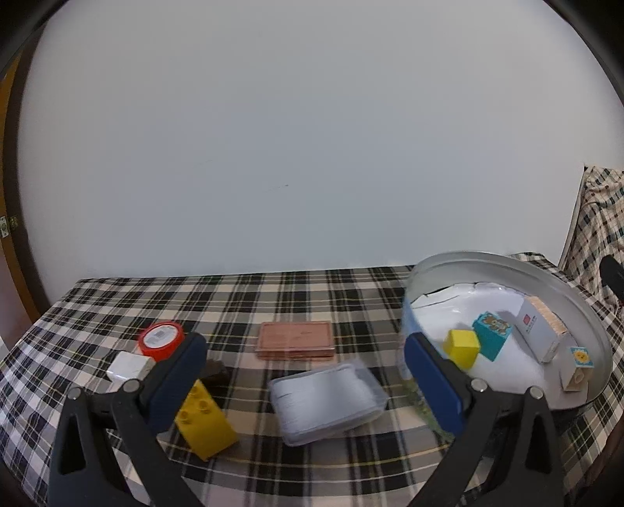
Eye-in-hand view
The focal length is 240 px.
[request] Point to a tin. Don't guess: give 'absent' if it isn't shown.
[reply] (503, 261)
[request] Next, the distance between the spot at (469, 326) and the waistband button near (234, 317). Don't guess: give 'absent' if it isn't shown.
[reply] absent
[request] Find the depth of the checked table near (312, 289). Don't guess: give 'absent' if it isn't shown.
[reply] Roughly 33.8 centimeters.
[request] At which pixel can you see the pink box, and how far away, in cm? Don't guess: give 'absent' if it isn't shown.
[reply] (295, 340), 22.0 centimeters
